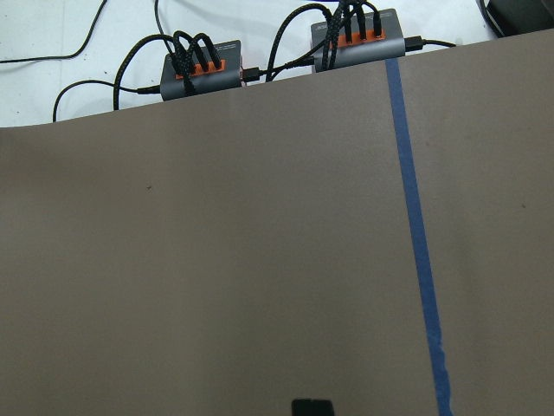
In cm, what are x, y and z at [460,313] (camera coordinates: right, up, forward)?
(12.9, -7.5, 28.2)

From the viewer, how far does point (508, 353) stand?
271 mm

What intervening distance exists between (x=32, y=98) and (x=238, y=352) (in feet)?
1.454

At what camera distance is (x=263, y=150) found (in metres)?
0.336

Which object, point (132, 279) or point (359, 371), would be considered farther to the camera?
point (132, 279)

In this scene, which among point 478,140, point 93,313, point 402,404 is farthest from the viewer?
point 93,313

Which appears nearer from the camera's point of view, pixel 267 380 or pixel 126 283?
pixel 267 380

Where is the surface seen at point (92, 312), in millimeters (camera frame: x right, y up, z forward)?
(-154, -88, 332)

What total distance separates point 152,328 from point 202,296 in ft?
0.156

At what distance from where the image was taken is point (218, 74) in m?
0.438

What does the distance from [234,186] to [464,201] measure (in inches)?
7.06

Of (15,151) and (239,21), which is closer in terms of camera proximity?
(15,151)

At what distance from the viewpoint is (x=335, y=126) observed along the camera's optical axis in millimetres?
329

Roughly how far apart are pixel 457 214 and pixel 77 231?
0.314 meters

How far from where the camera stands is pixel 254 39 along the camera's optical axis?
0.479 meters

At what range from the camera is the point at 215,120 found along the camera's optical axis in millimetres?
350

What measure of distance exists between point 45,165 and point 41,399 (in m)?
0.203

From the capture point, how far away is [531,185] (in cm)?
29.1

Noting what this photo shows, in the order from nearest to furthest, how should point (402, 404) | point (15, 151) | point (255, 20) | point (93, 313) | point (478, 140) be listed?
point (402, 404) → point (478, 140) → point (93, 313) → point (15, 151) → point (255, 20)

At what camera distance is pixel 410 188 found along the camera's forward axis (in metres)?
0.307

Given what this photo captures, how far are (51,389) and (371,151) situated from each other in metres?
0.323

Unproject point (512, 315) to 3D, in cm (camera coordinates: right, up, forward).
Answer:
(16.1, -7.5, 27.6)

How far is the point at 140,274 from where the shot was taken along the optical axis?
13.08 inches
